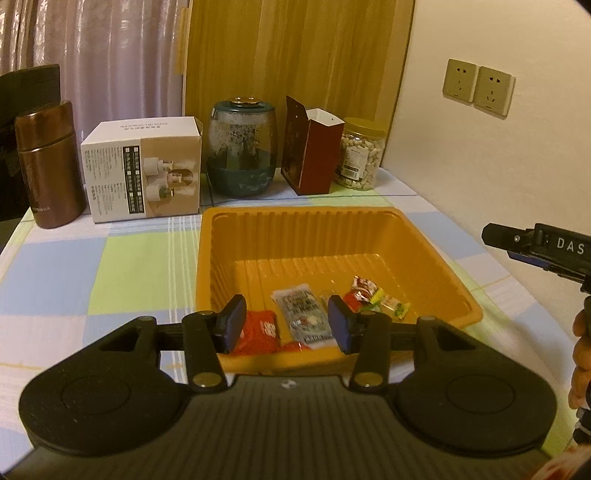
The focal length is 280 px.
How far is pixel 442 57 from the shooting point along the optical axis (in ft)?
1.464

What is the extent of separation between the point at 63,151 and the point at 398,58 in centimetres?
71.8

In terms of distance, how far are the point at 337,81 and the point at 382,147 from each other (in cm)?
17.6

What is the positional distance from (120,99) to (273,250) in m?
1.204

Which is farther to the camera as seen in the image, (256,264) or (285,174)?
(285,174)

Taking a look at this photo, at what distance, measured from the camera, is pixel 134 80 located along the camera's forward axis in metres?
0.973

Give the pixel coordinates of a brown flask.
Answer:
(48, 166)

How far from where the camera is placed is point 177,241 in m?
0.362

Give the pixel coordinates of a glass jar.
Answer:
(242, 148)

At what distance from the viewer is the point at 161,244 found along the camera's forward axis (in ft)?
1.150

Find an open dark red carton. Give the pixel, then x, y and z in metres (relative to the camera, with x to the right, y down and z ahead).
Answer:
(312, 148), at (0.041, -0.146, 0.458)

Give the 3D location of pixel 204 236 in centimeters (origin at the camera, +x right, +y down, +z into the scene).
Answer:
(-8.7, 0.3, 27.8)

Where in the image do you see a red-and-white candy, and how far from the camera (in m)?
(360, 290), 0.304 m

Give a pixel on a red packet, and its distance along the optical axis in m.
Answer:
(260, 330), 0.239 m

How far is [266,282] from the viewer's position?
32.2cm

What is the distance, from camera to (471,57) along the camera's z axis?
14.93 inches

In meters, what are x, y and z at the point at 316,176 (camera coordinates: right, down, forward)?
(0.050, -0.103, 0.495)

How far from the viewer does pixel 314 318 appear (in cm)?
25.6

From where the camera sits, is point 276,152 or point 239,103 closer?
point 239,103

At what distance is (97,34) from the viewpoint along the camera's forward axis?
77.5 centimetres

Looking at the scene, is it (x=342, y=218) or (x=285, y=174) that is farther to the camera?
(x=285, y=174)

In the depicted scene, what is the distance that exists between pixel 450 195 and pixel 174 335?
23.19 inches

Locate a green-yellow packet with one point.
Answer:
(393,304)
